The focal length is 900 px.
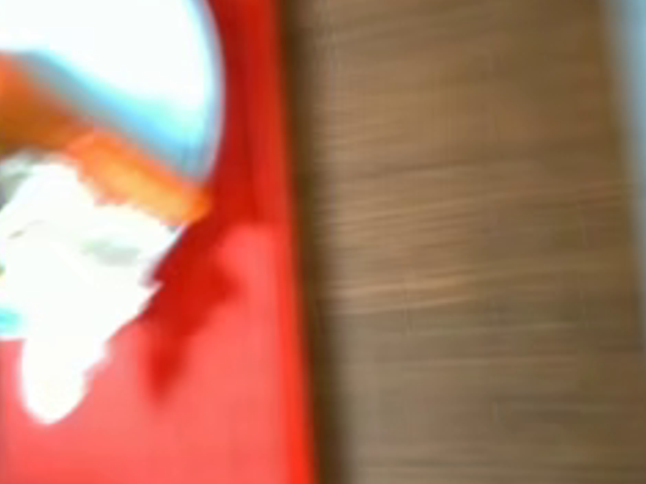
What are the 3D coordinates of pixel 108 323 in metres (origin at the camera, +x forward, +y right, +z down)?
(0.342, -0.082, 0.031)

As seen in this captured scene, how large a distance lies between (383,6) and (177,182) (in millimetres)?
108

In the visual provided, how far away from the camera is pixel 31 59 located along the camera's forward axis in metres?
0.40

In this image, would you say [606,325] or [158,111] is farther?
[158,111]

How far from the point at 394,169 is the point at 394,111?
2.3 cm

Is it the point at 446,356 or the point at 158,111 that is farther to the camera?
the point at 158,111

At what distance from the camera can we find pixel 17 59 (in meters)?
0.40

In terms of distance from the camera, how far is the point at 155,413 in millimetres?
370

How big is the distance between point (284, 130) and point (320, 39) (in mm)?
40

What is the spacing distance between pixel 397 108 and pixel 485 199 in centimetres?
5.0

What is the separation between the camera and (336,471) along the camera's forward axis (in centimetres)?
34.4

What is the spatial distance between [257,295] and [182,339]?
3.8 centimetres

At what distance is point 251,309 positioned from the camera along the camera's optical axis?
357mm

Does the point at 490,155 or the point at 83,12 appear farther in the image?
the point at 83,12

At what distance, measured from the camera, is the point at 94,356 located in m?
0.38

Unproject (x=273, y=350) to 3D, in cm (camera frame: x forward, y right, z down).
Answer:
(35.2, -2.0, 4.2)

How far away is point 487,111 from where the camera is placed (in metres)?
0.33

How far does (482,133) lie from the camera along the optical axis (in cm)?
33.4

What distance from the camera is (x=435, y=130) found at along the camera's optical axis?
34.1 centimetres

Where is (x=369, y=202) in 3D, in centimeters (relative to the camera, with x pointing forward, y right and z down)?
(34.7, 1.8, -1.6)

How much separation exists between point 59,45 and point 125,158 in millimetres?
91
